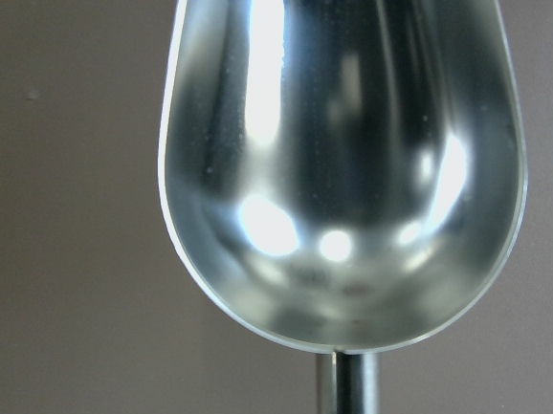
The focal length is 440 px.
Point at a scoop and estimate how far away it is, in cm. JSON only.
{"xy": [342, 174], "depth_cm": 15.6}
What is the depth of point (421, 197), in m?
0.157
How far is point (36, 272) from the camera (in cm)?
25.9
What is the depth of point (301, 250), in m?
0.156
